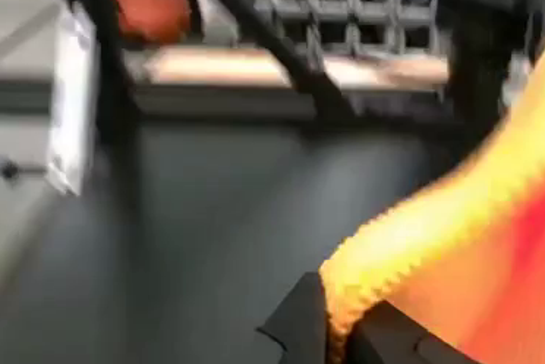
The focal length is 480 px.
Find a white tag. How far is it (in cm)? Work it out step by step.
Position in the image: (76, 43)
Edge pixels: (67, 192), (81, 7)
Size in pixels = sqrt((81 - 67)^2 + (192 - 7)^2) = 186 px
Actual size ≈ 15.5 cm
Depth = focal length * actual size / size in pixels = 480 * 15.5 / 186 = 40.0 cm
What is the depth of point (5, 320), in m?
0.27
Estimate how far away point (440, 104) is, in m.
0.46
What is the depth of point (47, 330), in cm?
26.9
